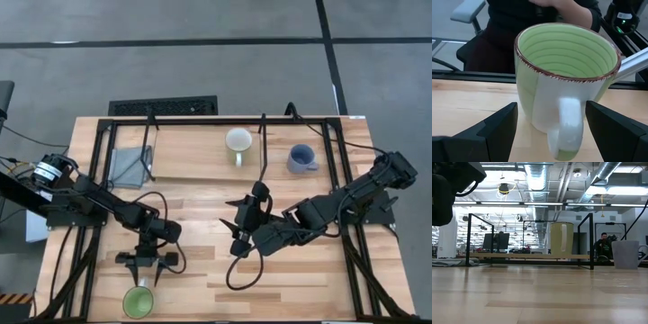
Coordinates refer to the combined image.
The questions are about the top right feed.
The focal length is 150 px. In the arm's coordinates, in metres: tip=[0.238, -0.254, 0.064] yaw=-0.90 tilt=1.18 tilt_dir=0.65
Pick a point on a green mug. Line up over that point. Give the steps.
Green mug: at (565, 81)
Spot straight below the gripper: (544, 150)
Gap right in the image ≈ 0.009 m
Gap up in the image ≈ 0.008 m
Image right, in the arm's axes = (cos(yaw), sin(yaw)) = (cos(-0.90), sin(-0.90)) = (0.622, -0.783)
Image up, in the arm's axes = (-sin(yaw), cos(yaw)) = (0.783, 0.622)
Move = gap right × image right + gap up × image up = 0.009 × (0.622, -0.783) + 0.008 × (0.783, 0.622) = (0.012, -0.002) m
Goal = tip + move = (0.238, -0.254) + (0.012, -0.002) = (0.250, -0.256) m
Distance to move = √(0.012² + (-0.002)²) = 0.012 m
Lined up before moving (within 0.02 m)? 0.012 < 0.02, so yes
